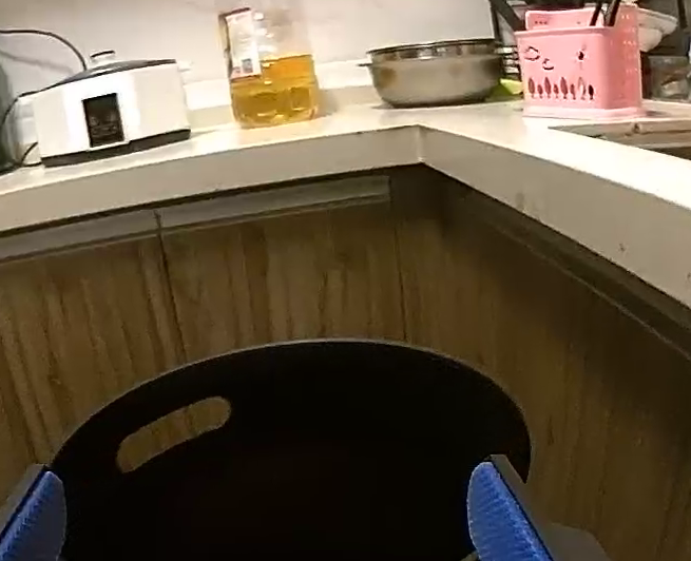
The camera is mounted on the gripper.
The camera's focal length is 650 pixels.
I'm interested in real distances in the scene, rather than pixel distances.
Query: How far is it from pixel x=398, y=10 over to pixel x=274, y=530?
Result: 115.1 cm or so.
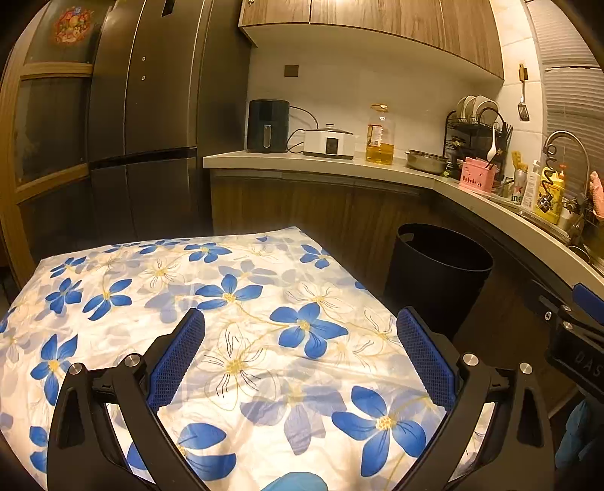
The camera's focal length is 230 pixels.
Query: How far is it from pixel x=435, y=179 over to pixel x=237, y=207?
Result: 85.0 cm or so.
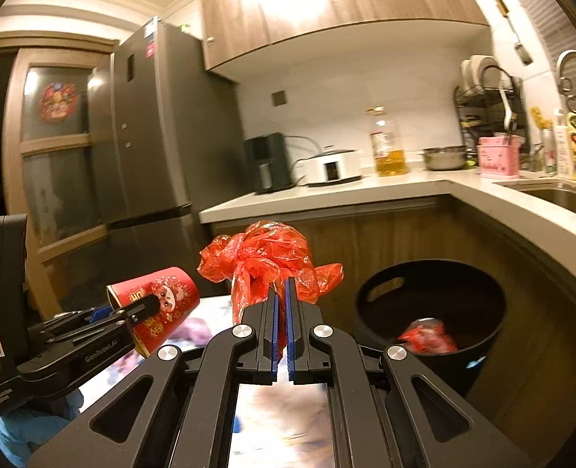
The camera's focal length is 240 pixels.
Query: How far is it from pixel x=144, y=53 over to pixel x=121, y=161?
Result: 53.5 cm or so.
